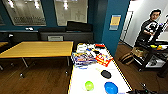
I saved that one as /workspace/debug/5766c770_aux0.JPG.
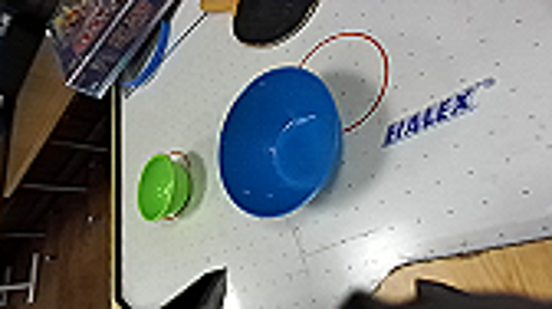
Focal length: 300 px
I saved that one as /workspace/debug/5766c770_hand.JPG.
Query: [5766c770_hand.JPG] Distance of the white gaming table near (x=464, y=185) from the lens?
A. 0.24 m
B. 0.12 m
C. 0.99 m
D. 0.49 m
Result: A. 0.24 m
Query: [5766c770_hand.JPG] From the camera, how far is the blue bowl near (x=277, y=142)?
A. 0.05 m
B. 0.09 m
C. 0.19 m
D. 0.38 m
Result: D. 0.38 m
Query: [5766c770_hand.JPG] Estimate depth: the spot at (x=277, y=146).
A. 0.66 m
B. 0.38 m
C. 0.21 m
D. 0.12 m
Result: B. 0.38 m
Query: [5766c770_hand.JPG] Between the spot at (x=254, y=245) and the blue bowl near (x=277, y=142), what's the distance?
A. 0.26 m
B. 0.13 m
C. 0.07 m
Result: B. 0.13 m
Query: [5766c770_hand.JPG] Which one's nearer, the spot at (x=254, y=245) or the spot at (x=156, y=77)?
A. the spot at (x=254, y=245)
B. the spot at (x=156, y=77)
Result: A. the spot at (x=254, y=245)
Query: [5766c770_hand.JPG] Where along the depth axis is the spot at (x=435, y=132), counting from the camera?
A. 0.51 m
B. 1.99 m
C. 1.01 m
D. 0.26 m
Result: D. 0.26 m
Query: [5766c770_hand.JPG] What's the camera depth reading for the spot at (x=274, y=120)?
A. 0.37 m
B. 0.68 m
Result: A. 0.37 m
